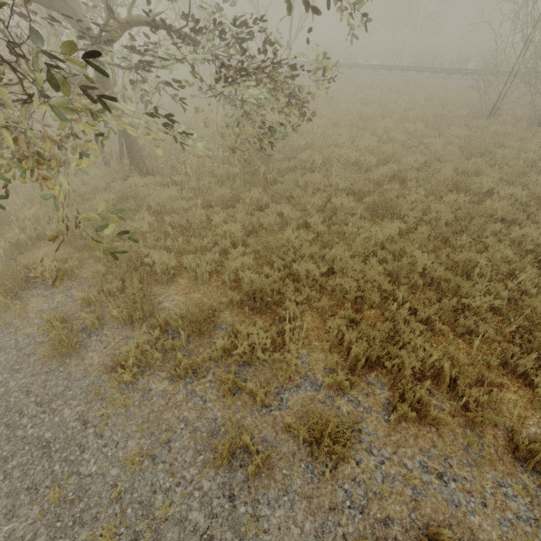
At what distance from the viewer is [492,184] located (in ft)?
24.3

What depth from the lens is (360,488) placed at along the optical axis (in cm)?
295

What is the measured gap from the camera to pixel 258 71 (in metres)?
5.74

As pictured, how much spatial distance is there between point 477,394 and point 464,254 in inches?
107

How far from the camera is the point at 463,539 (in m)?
2.66

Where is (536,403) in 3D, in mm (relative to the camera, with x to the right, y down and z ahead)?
(3604, 1801, 3790)

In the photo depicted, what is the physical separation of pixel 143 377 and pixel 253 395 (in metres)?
1.53

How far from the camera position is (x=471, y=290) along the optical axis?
15.4ft

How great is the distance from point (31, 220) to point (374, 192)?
8.78m

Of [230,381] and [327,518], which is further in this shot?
[230,381]

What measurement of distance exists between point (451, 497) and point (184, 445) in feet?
9.56

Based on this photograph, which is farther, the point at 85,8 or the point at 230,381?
the point at 85,8

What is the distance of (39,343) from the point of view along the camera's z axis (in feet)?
13.9

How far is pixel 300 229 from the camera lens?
6.21 meters

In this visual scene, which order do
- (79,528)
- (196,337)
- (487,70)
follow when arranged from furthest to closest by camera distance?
(487,70) > (196,337) > (79,528)

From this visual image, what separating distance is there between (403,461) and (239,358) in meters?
2.25

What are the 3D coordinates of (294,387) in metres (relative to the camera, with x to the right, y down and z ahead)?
(0.32, 1.57, 3.76)

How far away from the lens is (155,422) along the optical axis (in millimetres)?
3417

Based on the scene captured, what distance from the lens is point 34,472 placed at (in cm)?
304

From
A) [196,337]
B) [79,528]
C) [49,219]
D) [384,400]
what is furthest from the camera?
[49,219]

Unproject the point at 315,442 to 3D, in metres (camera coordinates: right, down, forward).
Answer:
(0.53, 2.01, 3.26)

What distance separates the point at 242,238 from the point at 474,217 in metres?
5.38

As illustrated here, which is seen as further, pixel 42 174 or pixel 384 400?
pixel 384 400
